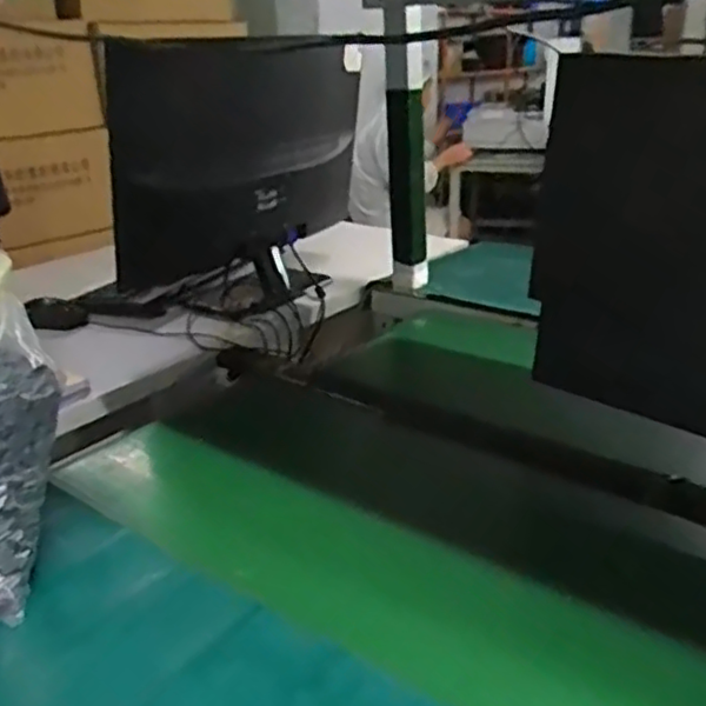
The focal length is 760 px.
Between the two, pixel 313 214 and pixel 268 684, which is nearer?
pixel 268 684

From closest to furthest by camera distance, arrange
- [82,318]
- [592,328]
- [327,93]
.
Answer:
[592,328], [82,318], [327,93]

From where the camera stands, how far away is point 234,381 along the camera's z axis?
1.010 meters

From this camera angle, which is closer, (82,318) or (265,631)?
(265,631)

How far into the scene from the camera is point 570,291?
74.0cm

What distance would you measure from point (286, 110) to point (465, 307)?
15.75 inches

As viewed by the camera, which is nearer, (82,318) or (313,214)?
(82,318)

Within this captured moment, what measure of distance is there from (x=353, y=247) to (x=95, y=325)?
46.3cm

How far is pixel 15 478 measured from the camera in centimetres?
54.9

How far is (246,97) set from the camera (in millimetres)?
1015

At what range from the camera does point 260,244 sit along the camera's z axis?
1.197 metres

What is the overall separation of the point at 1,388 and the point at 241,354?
1.613 feet

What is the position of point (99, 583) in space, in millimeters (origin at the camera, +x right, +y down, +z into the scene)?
(-191, 173, 569)

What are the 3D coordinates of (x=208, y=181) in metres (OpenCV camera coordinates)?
(-0.202, -0.240, 1.060)

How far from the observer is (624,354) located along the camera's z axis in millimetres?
734

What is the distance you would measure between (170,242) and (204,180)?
10.5 cm

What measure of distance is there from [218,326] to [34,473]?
0.526 meters

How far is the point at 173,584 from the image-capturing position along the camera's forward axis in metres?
0.572

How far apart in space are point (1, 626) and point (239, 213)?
2.368ft

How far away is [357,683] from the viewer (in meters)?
0.470

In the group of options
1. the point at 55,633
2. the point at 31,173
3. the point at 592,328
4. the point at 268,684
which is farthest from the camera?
the point at 31,173

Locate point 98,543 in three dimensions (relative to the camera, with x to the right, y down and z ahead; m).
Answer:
(-0.205, 0.153, 0.608)

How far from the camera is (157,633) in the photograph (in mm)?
525
